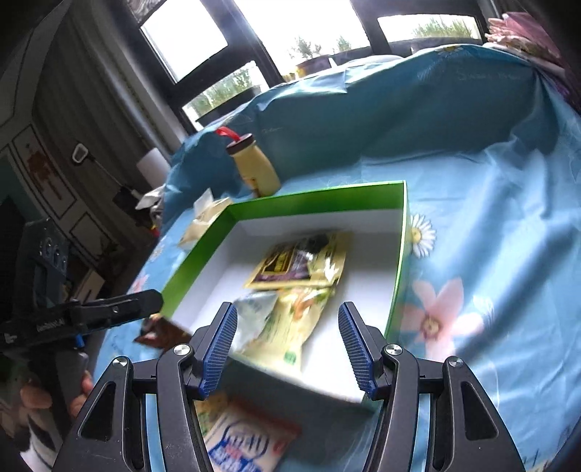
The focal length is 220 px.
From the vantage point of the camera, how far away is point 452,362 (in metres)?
0.061

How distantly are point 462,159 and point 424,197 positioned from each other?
0.412 ft

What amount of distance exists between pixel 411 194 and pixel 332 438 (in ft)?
1.007

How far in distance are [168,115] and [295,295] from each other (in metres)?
1.449

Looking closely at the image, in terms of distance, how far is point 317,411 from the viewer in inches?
5.93

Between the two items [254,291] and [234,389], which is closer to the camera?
[234,389]

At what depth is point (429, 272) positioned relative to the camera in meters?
0.192

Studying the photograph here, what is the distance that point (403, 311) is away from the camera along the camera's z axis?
0.179 metres

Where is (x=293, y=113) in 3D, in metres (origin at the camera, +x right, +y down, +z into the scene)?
(0.011, -0.312, 0.448)

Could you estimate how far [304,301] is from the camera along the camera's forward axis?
0.695ft

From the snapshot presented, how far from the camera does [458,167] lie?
0.260 m

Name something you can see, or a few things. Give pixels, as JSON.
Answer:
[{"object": "box", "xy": [398, 254]}]

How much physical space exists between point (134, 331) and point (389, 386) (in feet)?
1.500

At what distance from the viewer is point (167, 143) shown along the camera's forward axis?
1.167 metres

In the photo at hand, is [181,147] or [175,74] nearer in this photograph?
[181,147]

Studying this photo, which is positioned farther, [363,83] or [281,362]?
[363,83]

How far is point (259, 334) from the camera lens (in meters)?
0.218

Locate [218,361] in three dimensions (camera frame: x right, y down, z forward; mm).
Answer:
(-30, 48, 84)
